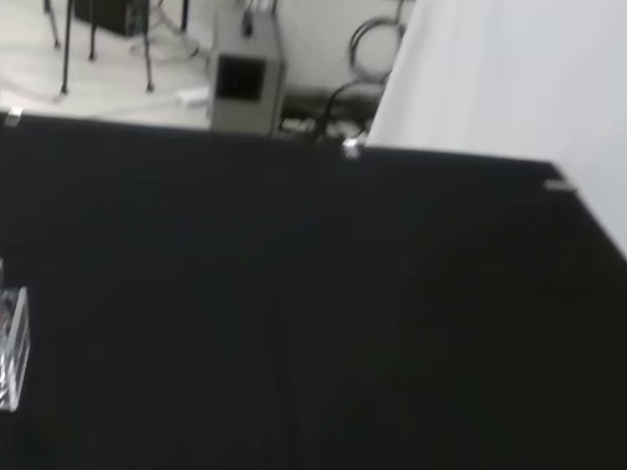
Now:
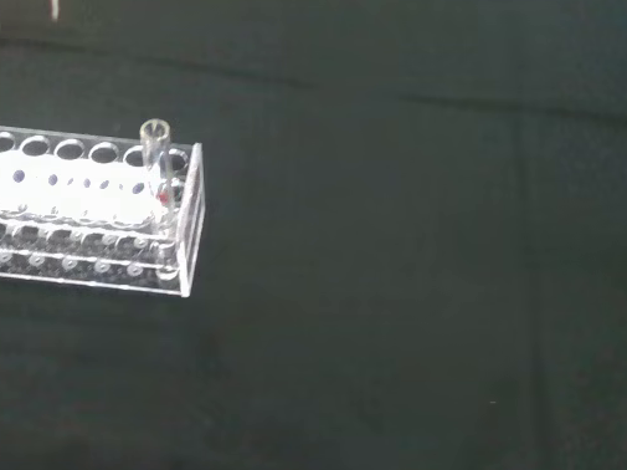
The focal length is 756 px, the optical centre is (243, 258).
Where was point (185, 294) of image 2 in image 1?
[13, 408]
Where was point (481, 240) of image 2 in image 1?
[245, 359]
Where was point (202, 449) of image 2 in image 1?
out of view
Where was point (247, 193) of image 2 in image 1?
[65, 335]
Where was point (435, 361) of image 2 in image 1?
[213, 442]
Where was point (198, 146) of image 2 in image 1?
[24, 288]
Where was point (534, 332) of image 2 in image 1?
[285, 418]
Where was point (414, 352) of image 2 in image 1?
[197, 437]
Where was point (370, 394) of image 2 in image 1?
[165, 469]
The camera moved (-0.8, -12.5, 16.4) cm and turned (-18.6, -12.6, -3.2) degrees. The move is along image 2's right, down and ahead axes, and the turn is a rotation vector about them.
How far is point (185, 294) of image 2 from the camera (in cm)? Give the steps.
Match in image 1: (13, 408)
Lens distortion: small
Corrected for the turn = (13, 408) rotated by (18.6, 12.6, 3.2) degrees = (187, 150)
Shift in y = 150 - 294 = -144 px
Pixels from centre = 150 - 258 = -108 px
Depth = (focal length * move down - pixels from centre * move ahead) / shift = (756 * (-12.5) - (-108) * 16.4) / (-144) = (-9450 - (-1771.2)) / (-144) = -7678.8 / (-144) = 53.3 cm
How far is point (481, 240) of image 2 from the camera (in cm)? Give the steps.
Match in image 1: (245, 359)
Lens distortion: small
Corrected for the turn = (245, 359) rotated by (18.6, 12.6, 3.2) degrees = (418, 115)
Shift in y = 115 - 240 = -125 px
Pixels from centre = 115 - 258 = -143 px
Depth = (focal length * move down - pixels from centre * move ahead) / shift = (756 * (-12.5) - (-143) * 16.4) / (-125) = (-9450 - (-2345.2)) / (-125) = -7104.8 / (-125) = 56.8 cm
